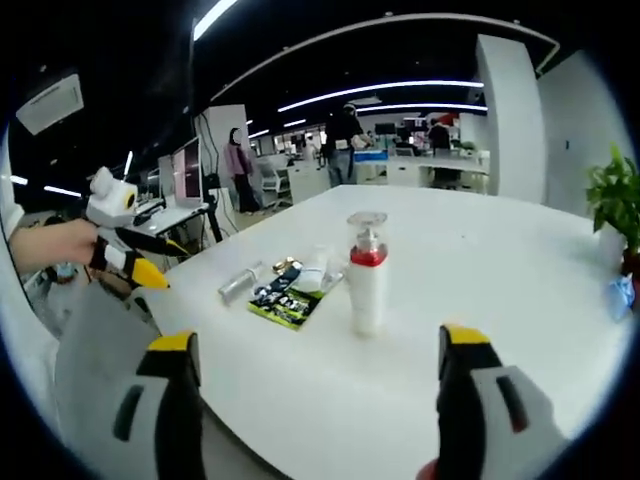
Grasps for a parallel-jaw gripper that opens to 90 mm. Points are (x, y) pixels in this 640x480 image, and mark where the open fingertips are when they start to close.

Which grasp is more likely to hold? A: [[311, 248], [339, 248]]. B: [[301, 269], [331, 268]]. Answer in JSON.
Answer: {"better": "B", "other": "misses"}

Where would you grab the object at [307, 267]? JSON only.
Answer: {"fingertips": [[294, 277], [335, 275]]}

